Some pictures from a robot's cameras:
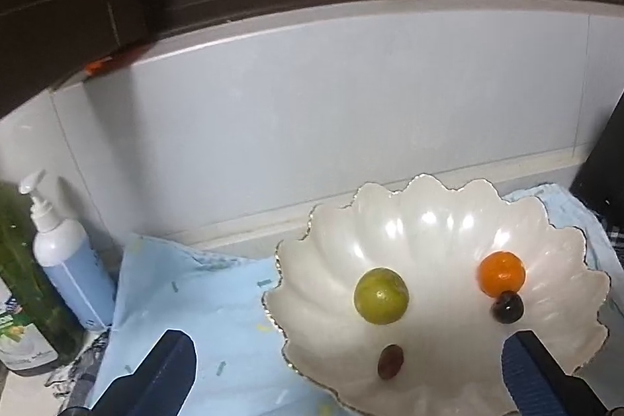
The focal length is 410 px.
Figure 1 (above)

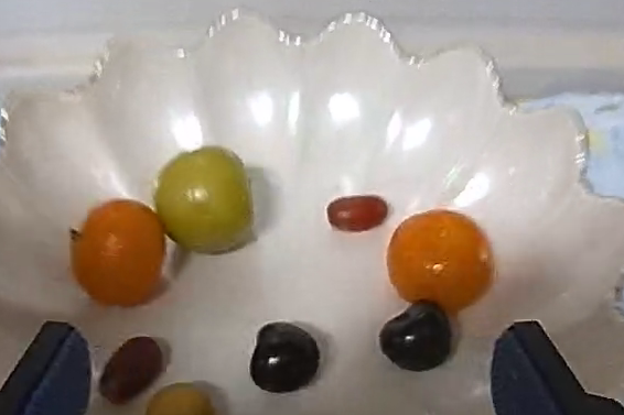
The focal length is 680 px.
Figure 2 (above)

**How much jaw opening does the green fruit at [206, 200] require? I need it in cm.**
4.3

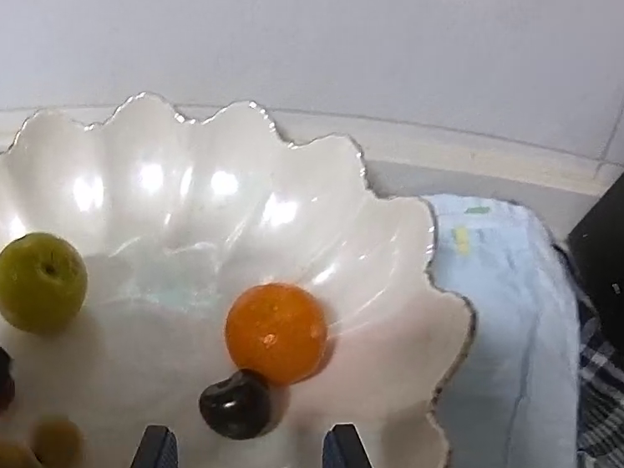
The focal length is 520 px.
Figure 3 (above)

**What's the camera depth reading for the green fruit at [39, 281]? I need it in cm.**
21.9

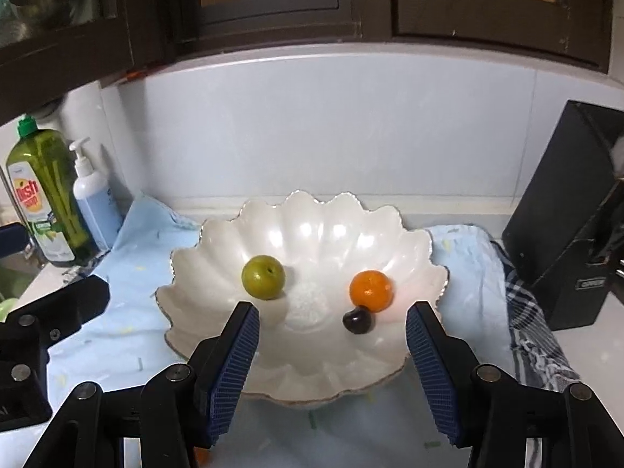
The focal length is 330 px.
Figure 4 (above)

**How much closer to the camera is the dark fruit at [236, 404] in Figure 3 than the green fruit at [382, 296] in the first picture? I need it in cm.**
13.2

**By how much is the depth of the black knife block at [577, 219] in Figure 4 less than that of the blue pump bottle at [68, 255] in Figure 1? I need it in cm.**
7.4

